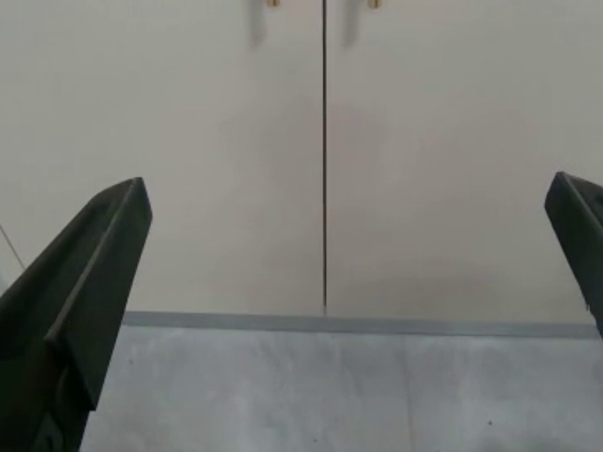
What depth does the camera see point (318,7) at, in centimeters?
43.9cm
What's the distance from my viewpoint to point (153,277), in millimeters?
699mm
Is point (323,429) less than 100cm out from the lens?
yes
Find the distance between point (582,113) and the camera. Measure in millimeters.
496mm
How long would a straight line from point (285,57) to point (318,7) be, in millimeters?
53mm
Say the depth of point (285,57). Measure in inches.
18.6in
